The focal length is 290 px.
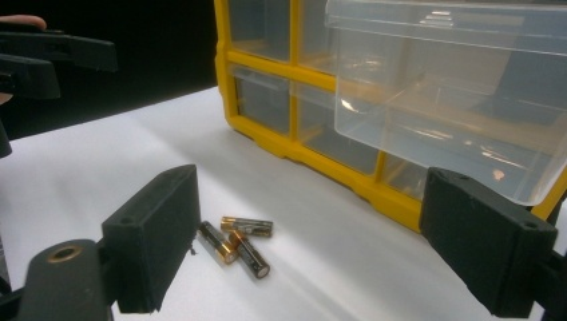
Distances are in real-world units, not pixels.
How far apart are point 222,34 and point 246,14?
0.053 meters

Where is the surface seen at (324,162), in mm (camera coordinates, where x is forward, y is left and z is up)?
(334, -47, -2)

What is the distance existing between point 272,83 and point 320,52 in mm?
71

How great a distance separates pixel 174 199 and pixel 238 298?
6.63 inches

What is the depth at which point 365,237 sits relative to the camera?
27.0cm

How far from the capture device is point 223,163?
0.375 meters

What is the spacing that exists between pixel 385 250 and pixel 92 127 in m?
0.466

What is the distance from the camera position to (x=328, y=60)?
293 millimetres

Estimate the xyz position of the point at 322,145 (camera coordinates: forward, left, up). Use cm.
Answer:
(34.2, -4.7, 1.8)

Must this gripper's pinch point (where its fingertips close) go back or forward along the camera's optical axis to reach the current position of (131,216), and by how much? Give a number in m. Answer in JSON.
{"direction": "back", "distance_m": 0.047}

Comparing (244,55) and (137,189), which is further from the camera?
(244,55)

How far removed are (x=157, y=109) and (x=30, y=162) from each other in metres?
0.205

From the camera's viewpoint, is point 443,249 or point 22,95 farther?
point 22,95

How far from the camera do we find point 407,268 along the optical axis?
241 millimetres

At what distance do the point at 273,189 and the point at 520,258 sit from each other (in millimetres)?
274

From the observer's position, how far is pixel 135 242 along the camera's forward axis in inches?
2.47

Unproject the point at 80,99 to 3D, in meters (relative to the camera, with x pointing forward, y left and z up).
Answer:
(0.487, 0.341, 0.103)

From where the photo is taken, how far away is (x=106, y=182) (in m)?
0.342

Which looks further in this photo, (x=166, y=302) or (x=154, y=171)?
(x=154, y=171)

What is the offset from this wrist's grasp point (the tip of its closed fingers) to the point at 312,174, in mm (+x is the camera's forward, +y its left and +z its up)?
(244, -27, -11)

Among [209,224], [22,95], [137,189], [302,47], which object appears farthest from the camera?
[137,189]

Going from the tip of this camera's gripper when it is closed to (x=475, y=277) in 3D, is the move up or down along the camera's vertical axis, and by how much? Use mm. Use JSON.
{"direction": "down", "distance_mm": 24}

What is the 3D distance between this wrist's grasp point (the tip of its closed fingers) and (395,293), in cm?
16.4

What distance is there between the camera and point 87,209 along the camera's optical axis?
0.302m

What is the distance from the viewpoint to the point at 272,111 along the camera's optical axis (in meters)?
0.382

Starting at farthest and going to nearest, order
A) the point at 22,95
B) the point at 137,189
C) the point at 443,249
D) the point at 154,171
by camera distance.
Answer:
the point at 154,171
the point at 137,189
the point at 22,95
the point at 443,249

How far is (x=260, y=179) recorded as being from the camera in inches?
13.61
